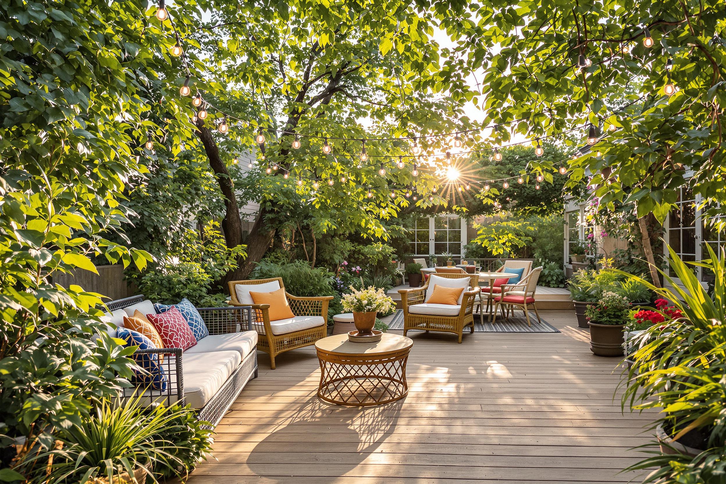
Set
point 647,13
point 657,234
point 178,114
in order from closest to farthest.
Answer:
1. point 647,13
2. point 178,114
3. point 657,234

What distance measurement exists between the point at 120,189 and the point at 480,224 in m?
11.4

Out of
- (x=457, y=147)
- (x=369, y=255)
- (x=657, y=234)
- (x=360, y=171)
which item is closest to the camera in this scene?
(x=457, y=147)

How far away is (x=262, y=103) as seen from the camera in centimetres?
675

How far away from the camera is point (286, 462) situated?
8.55 ft

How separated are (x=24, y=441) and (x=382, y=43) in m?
3.01

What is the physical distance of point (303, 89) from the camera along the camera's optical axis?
6.48 meters

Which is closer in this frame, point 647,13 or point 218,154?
point 647,13

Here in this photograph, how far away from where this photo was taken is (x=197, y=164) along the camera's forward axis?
496 centimetres

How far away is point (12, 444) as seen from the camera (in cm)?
161

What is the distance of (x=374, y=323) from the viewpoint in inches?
153

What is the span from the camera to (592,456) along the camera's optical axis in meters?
2.62

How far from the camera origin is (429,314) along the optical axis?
5875 millimetres

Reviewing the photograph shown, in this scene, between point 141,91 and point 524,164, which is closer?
point 141,91

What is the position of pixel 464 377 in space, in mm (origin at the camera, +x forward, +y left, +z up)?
(4254, -1010, -1351)

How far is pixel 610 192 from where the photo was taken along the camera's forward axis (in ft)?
6.35

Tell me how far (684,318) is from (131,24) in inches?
138

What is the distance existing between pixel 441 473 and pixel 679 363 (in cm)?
135

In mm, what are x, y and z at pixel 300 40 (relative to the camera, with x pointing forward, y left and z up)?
(4062, 592, 1913)

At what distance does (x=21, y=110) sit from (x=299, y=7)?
7.11 feet

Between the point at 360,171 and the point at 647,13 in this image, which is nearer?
the point at 647,13

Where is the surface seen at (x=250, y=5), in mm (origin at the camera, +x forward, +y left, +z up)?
(2867, 751, 1582)

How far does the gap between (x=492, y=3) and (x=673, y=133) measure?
104 cm
